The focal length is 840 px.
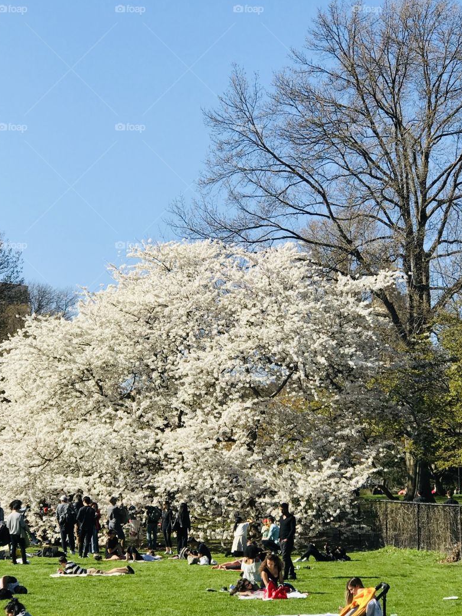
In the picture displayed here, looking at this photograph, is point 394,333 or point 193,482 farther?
point 394,333

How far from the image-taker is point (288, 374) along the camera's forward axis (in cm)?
2856

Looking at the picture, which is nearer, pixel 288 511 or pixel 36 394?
pixel 288 511

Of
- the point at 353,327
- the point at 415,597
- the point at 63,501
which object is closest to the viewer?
the point at 415,597

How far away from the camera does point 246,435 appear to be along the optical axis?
1100 inches

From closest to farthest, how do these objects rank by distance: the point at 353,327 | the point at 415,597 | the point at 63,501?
1. the point at 415,597
2. the point at 63,501
3. the point at 353,327

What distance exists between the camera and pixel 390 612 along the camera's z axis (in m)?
14.7

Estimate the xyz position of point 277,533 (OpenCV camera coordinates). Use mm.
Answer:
(1148, 5516, 20423)

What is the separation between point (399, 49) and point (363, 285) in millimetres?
9425

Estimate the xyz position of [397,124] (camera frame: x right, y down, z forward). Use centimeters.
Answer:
(644, -709, 3261)

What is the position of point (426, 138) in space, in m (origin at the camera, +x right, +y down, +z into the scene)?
(7.50, -6.51, 32.43)

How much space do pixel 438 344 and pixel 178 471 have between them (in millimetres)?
10858

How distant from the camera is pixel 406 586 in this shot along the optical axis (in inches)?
707

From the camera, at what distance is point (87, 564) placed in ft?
70.1

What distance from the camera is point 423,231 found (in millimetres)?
31485

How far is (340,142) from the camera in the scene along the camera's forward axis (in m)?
33.0

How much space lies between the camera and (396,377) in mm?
29081

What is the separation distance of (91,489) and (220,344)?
6434 mm

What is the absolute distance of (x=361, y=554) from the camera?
2531cm

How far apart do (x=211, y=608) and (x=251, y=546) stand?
10.3 feet

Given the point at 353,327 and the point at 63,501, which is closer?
the point at 63,501

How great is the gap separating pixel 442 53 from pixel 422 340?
35.9ft

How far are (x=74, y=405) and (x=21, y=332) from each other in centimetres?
393
